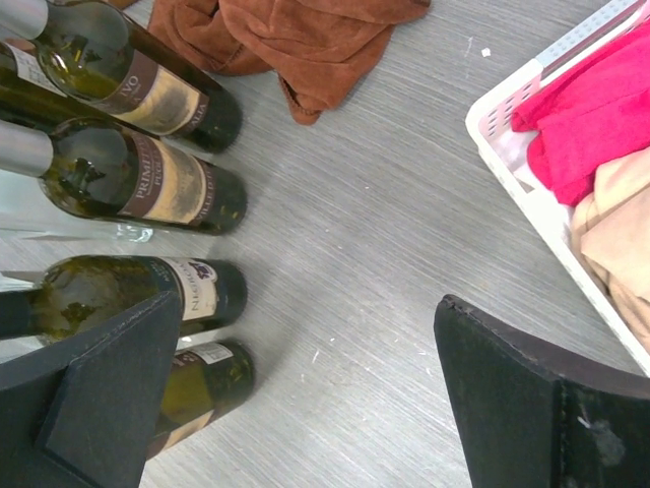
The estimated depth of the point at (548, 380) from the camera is 78 mm.
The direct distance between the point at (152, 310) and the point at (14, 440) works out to 59 mm.
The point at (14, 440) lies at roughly 66 mm from the camera.
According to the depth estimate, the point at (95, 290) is 285 mm from the camera.
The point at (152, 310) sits 124 mm from the camera.
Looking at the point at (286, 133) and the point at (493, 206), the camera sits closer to the point at (493, 206).
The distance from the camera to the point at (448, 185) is 411 mm.
